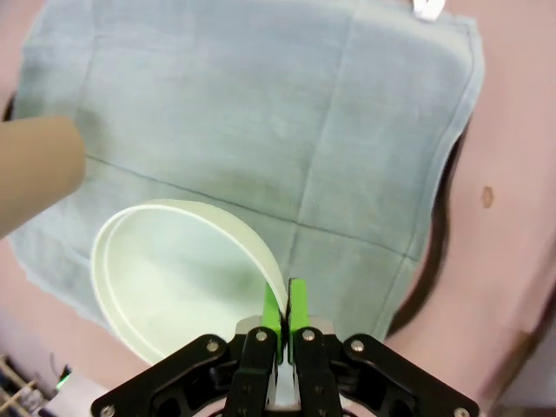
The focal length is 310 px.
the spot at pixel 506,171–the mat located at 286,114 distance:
0.165 m
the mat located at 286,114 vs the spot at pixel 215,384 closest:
the spot at pixel 215,384
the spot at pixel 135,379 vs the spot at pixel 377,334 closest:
the spot at pixel 135,379
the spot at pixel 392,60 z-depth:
0.172 m
